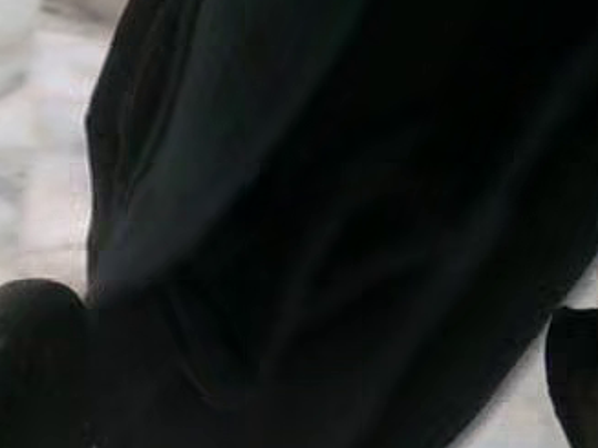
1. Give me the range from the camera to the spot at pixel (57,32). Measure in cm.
About 99.6 cm.
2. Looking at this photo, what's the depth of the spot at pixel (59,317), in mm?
About 86 mm.
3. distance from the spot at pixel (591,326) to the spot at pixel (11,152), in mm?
About 886 mm.
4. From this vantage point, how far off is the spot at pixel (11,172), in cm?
About 86.7 cm.
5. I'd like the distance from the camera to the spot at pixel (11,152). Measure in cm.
About 88.3 cm.
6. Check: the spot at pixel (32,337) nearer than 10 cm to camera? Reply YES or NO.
YES.
